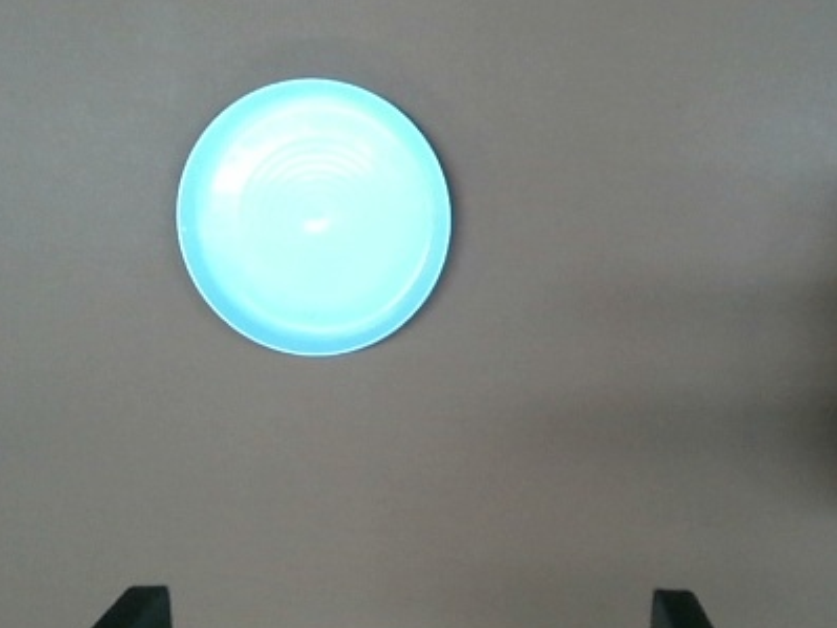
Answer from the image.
Does the blue plate measure wider than 35 cm across? Reply YES or NO.
NO
From the camera, how far is the blue plate?
55.8 cm
